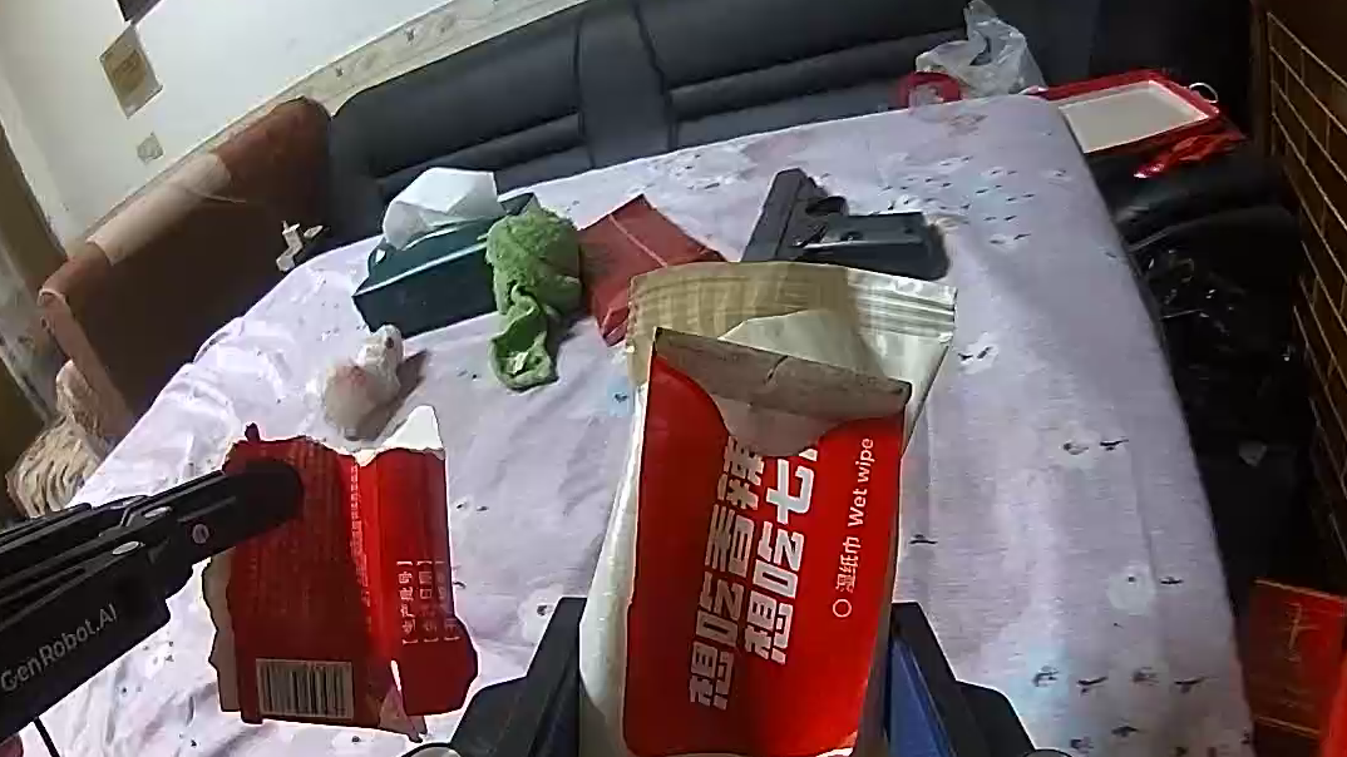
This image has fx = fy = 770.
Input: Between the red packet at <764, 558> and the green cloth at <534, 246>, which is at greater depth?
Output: the green cloth
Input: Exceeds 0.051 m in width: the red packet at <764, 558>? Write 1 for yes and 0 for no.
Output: 0
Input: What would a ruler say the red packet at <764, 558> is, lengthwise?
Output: 0.054 m
